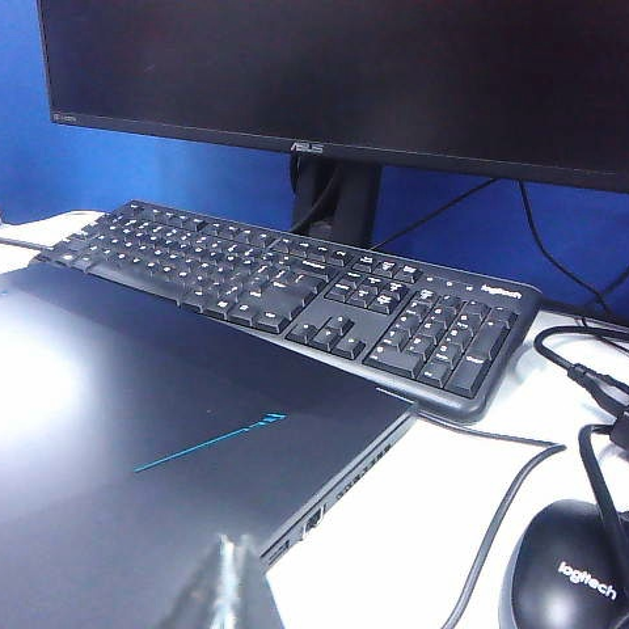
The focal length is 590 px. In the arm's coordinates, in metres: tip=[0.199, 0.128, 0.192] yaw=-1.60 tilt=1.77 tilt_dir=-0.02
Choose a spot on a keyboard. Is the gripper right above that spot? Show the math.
Keyboard: at (433, 333)
Going straight down, the gripper lands: below the image
Offset right in the image ≈ 0.111 m
Offset up in the image ≈ 0.314 m
Image right, in the arm's axes = (cos(yaw), sin(yaw)) = (cos(-1.60), sin(-1.60)) = (-0.029, -1.000)
Image up, in the arm's axes = (-sin(yaw), cos(yaw)) = (1.000, -0.029)
Move = offset right × image right + offset up × image up = 0.111 × (-0.029, -1.000) + 0.314 × (1.000, -0.029) = (0.311, -0.120) m
Target = tip + move = (0.199, 0.128) + (0.311, -0.120) = (0.510, 0.008) m
Distance to move = √(0.311² + (-0.120)²) = 0.333 m
Lined up (within 0.02 m)? 0.333 ≥ 0.02, so no
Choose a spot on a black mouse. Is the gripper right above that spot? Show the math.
Black mouse: at (561, 579)
Going straight down, the gripper lands: below the image
Offset right in the image ≈ 0.112 m
Offset up in the image ≈ 0.096 m
Image right, in the arm's axes = (cos(yaw), sin(yaw)) = (cos(-1.60), sin(-1.60)) = (-0.029, -1.000)
Image up, in the arm's axes = (-sin(yaw), cos(yaw)) = (1.000, -0.029)
Move = offset right × image right + offset up × image up = 0.112 × (-0.029, -1.000) + 0.096 × (1.000, -0.029) = (0.093, -0.115) m
Target = tip + move = (0.199, 0.128) + (0.093, -0.115) = (0.292, 0.013) m
Distance to move = √(0.093² + (-0.115)²) = 0.148 m
Lined up (within 0.02 m)? 0.148 ≥ 0.02, so no
